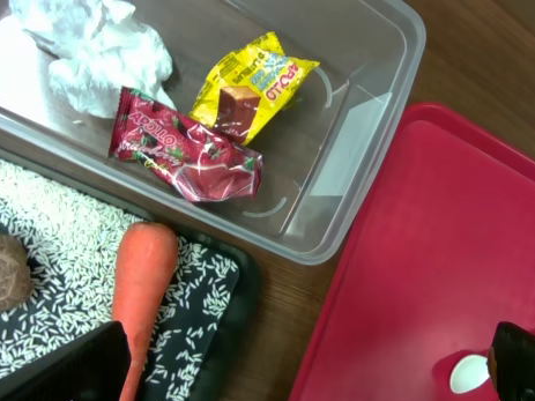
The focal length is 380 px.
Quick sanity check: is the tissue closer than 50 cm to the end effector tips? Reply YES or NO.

YES

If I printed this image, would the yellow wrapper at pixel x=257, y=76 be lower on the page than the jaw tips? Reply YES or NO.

NO

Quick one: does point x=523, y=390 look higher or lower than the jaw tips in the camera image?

lower

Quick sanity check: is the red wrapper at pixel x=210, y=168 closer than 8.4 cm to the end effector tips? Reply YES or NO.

NO

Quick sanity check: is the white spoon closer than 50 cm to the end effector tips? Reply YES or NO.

YES

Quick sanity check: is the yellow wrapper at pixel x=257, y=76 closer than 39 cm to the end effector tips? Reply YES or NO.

YES

